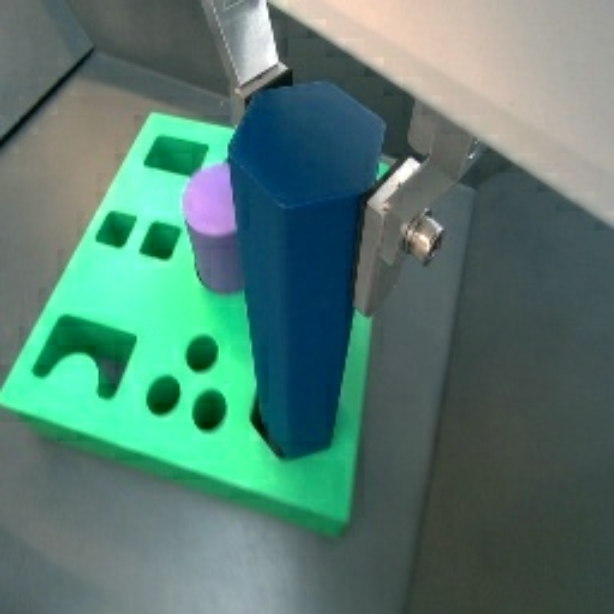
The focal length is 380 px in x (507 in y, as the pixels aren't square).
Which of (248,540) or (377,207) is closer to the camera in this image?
(377,207)

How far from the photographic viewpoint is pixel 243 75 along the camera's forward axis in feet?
0.467

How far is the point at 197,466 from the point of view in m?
0.224

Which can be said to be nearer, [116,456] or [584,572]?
[584,572]

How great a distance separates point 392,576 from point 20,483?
265 millimetres

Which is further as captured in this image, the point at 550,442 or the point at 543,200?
the point at 543,200

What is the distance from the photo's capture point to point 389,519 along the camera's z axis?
259 mm

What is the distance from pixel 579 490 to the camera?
0.197m

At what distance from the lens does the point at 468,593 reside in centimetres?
21.1

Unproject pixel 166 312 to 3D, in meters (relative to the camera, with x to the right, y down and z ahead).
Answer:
(-0.095, 0.003, 0.267)

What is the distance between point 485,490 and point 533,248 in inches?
6.11

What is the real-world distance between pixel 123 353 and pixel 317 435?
0.165m

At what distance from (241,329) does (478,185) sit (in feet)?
0.930

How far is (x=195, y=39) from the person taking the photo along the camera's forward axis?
428 millimetres

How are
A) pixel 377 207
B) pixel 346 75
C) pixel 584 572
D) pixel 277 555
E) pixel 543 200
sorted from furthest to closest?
pixel 346 75, pixel 543 200, pixel 277 555, pixel 584 572, pixel 377 207

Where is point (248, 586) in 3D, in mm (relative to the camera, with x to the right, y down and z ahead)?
(-34, 136, 241)

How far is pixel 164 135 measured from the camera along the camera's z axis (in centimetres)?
34.7

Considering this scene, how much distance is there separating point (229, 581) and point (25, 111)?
1.459ft

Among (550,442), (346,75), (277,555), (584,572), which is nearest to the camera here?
(584,572)

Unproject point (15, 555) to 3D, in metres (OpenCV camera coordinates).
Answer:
(-0.190, 0.124, 0.248)

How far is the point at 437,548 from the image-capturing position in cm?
23.8

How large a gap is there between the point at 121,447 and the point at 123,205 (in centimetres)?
15.5

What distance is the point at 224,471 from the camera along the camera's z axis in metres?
0.223
